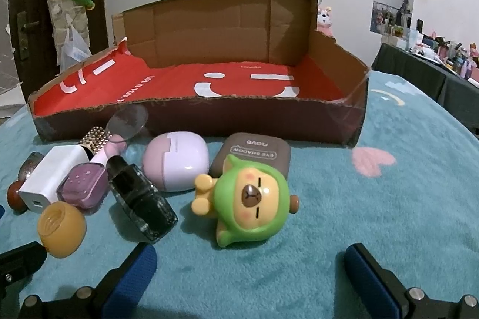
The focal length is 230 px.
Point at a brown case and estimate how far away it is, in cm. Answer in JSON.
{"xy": [273, 151], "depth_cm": 14.8}
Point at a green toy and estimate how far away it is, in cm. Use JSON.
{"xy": [250, 200], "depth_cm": 9.9}
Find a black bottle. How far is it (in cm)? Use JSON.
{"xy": [137, 195], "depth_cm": 10.0}
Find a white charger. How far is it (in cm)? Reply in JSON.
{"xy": [57, 166], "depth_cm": 12.7}
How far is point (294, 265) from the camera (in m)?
0.106
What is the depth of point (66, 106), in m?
0.219
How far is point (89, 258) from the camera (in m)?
0.101
